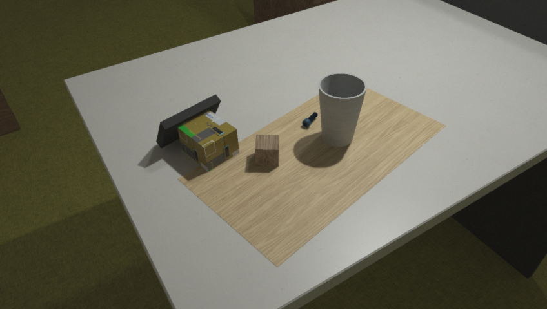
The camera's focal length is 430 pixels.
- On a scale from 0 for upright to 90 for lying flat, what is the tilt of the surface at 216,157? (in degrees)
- around 0°
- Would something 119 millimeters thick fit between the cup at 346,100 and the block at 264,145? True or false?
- false
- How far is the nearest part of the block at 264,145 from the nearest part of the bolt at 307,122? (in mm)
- around 82 millimeters
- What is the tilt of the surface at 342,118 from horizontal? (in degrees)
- around 84°
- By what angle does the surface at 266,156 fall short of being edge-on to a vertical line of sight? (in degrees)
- around 0°
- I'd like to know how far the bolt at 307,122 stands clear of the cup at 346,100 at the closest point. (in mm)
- around 27 millimeters
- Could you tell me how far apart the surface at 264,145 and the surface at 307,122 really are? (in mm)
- around 120 millimeters
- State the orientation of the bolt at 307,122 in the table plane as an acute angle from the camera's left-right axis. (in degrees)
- around 55°
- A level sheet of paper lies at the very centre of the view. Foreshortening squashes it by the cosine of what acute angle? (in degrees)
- around 48°
